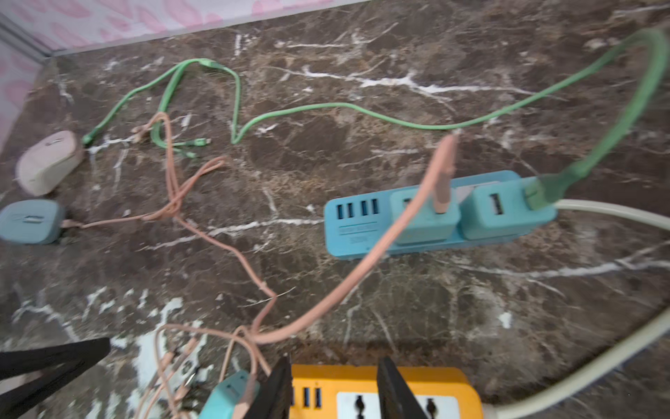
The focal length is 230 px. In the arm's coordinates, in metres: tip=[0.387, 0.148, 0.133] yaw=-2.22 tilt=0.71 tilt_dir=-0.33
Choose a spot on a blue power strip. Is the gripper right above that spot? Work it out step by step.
Blue power strip: pixel (362, 224)
Spot straight below the gripper: (369, 298)
Gap right in the picture ≈ -0.002 m
Gap up in the picture ≈ 0.061 m
Picture right, in the arm's axes = (cos(yaw), sin(yaw)) = (cos(-2.22), sin(-2.22)) = (-0.605, -0.797)
Picture up, in the arm's axes = (-sin(yaw), cos(yaw)) = (0.797, -0.605)
Move = gap right × picture right + gap up × picture up = -0.002 × (-0.605, -0.797) + 0.061 × (0.797, -0.605) = (0.050, -0.035) m
New position = tip + move = (0.387, 0.148) + (0.050, -0.035) = (0.437, 0.113) m
Length of the move = √(0.050² + (-0.035)²) = 0.061 m
Lined up (within 0.02 m)? 0.061 ≥ 0.02, so no
